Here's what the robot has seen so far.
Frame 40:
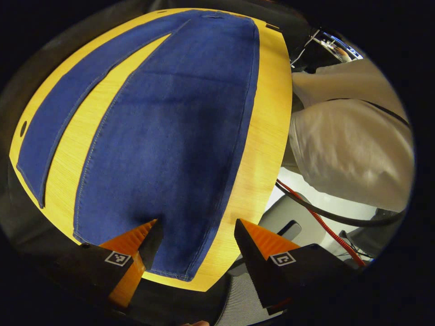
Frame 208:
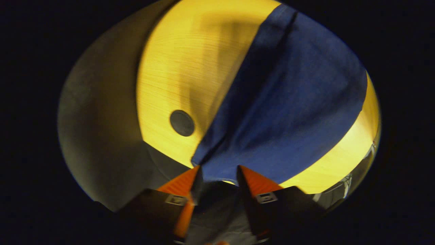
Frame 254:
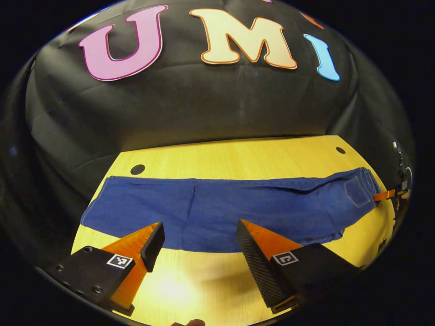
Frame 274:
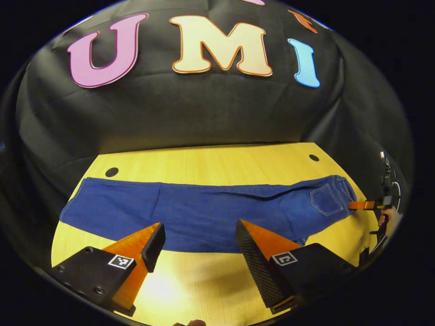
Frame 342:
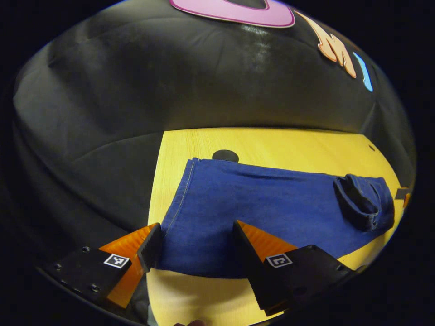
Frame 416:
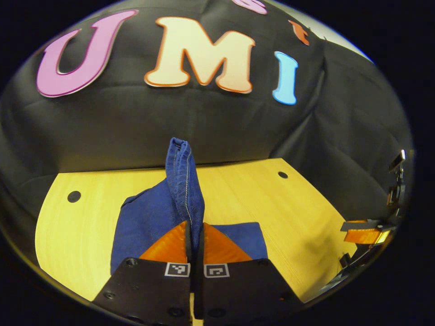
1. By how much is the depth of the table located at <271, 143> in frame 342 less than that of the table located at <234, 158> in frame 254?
0.102 metres
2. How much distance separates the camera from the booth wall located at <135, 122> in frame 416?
0.343 metres
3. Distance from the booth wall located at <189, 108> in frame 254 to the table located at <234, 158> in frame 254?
0.229 metres
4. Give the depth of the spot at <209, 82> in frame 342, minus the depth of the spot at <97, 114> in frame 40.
0.143 metres
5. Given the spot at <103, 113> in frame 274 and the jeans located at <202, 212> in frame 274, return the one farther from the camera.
the spot at <103, 113> in frame 274
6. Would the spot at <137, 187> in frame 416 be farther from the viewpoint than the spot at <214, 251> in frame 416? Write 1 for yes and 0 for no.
1
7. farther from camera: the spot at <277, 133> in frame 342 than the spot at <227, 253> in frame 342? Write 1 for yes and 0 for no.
1
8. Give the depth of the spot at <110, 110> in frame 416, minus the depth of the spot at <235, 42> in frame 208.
0.201 metres
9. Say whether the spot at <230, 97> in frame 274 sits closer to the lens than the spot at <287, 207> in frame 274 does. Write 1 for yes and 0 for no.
0
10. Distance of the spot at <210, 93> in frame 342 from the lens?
0.298 metres
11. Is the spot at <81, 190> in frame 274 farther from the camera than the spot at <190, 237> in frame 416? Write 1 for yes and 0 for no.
1
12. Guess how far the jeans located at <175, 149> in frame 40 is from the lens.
0.140 metres
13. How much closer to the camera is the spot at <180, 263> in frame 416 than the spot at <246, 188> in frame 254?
0.273 metres
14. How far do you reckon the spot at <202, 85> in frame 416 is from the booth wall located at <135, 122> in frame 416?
0.222 metres
